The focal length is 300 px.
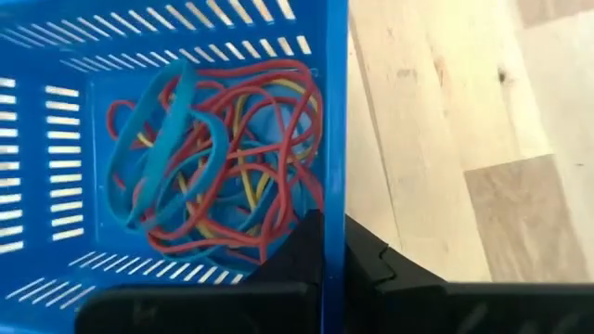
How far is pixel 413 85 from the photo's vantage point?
18.5 cm

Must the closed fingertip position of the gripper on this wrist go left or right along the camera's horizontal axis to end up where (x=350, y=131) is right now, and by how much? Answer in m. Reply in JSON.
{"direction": "right", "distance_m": 0.022}

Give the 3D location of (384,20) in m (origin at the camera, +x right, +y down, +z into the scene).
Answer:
(0.055, -0.096, 0.192)

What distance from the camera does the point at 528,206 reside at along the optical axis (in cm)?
16.5

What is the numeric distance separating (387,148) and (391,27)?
3.09 inches

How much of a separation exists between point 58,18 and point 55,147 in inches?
3.93

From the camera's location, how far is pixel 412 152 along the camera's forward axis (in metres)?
0.181

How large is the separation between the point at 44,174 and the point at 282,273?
0.220 m

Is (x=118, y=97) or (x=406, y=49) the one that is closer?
(x=406, y=49)

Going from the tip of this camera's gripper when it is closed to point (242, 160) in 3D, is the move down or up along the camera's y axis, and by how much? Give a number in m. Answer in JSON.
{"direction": "up", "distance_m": 0.025}

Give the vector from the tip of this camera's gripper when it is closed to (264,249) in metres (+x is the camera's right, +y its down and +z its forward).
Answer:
(-0.031, 0.027, 0.067)

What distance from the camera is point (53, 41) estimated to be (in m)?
0.171

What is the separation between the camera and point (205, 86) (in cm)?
20.0

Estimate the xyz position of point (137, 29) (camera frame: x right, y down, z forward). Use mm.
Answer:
(-85, -74, 158)

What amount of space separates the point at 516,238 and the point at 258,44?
0.590 ft

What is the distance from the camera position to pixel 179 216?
207mm

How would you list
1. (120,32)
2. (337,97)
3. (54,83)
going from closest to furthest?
(337,97)
(120,32)
(54,83)

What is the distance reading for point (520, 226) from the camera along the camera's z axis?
16.5 centimetres

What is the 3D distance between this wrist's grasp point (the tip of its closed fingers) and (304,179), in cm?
6.4

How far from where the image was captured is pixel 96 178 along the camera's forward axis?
0.745 ft

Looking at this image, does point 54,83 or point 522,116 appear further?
point 54,83

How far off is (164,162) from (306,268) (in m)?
0.161

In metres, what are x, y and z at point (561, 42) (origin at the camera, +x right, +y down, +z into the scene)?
(0.149, -0.072, 0.168)

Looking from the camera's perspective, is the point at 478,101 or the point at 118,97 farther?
the point at 118,97

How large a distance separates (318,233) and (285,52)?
12.6cm

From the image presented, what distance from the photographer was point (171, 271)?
19.5 centimetres

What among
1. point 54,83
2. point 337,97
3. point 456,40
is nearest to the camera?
point 337,97
